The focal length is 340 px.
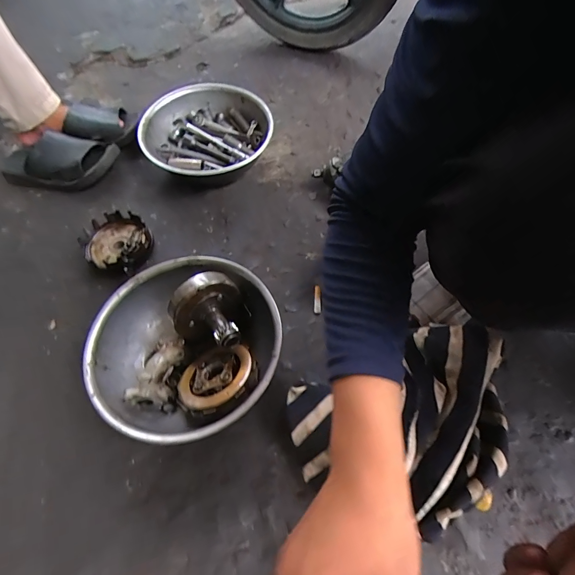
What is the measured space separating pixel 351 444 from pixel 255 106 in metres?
0.738

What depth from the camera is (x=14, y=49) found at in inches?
25.11

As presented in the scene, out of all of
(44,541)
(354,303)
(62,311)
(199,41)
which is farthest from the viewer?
(199,41)

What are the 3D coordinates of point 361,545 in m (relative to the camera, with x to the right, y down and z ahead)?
(0.042, 0.148, 0.196)

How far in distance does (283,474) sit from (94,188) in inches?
25.76

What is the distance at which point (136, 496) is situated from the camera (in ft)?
1.476

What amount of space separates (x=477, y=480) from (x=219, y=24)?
4.299 feet

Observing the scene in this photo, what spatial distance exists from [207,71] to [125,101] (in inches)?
9.33

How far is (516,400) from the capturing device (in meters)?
0.475

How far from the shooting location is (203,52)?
1.024 m

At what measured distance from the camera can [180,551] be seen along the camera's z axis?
417 mm

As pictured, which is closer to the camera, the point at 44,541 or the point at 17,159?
the point at 44,541

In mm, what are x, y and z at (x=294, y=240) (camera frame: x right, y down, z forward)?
(14, -88, 641)

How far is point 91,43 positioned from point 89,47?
3.6cm

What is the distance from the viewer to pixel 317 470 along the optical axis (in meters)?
0.421

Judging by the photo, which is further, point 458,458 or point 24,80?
point 24,80

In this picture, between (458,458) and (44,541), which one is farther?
(44,541)

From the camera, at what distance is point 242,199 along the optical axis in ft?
2.214

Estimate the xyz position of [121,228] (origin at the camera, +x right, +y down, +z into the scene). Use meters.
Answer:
(-0.309, -0.111, 0.637)

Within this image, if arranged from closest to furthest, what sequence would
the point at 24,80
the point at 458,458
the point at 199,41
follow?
the point at 458,458 < the point at 24,80 < the point at 199,41

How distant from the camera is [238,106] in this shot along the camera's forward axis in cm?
74.9

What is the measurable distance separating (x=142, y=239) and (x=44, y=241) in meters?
0.203

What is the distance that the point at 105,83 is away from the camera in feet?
3.015
